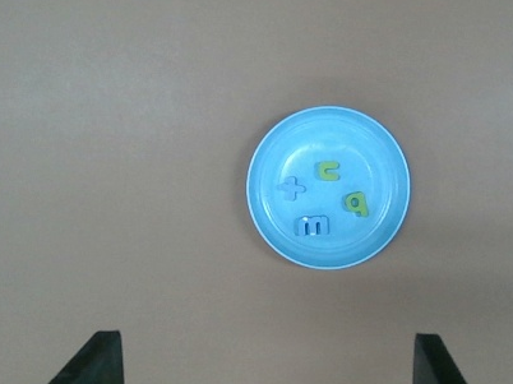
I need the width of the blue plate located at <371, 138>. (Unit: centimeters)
Maybe 20.0 centimeters.

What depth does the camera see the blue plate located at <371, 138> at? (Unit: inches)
Close to 24.2 inches.

